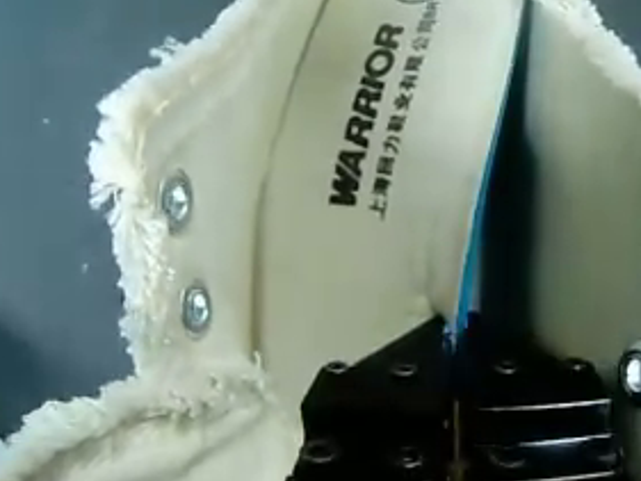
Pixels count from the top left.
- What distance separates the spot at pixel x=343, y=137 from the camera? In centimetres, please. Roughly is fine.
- 12cm
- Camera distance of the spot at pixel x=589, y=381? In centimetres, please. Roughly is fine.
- 7cm
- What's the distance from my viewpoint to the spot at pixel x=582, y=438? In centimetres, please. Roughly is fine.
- 7cm
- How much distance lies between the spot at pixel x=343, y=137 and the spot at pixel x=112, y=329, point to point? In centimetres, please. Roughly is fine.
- 14cm
